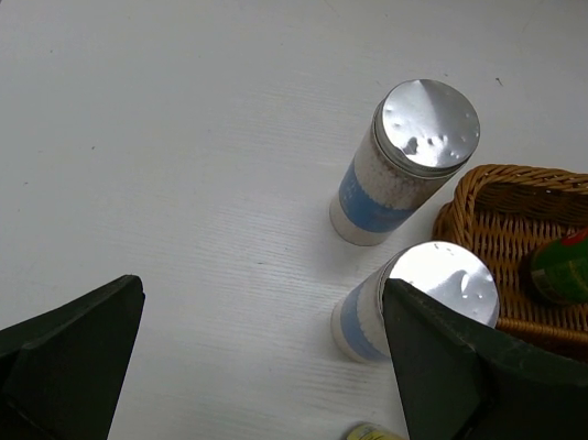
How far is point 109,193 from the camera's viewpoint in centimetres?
36.8

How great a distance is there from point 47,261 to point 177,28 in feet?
0.849

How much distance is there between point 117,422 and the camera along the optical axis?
12.08 inches

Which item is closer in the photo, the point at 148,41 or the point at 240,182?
the point at 240,182

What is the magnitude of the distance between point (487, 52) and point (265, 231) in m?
0.305

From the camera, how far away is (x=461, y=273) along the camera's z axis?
0.711 ft

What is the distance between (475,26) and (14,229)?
0.491 m

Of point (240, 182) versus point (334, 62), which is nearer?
point (240, 182)

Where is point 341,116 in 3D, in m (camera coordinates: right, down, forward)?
(0.045, -0.098, 0.417)

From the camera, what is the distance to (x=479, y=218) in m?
0.383

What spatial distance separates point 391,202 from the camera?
0.284 m

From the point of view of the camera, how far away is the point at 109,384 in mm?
119

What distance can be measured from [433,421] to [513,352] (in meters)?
0.031

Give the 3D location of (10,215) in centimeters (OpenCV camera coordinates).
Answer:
(-24.0, -0.4, 35.3)

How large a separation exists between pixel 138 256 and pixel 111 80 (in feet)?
0.584

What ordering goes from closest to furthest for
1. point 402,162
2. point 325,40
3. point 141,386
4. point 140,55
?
point 402,162 → point 141,386 → point 140,55 → point 325,40

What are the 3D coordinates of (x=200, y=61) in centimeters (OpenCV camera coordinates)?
(-9.1, -15.5, 42.4)

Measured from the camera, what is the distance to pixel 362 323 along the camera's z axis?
0.841 ft

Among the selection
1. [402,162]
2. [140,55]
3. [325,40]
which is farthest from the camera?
[325,40]

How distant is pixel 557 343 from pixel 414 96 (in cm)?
21.2

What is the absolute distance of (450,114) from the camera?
249mm

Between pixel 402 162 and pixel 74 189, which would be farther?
pixel 74 189

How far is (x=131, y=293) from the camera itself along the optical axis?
0.454 ft
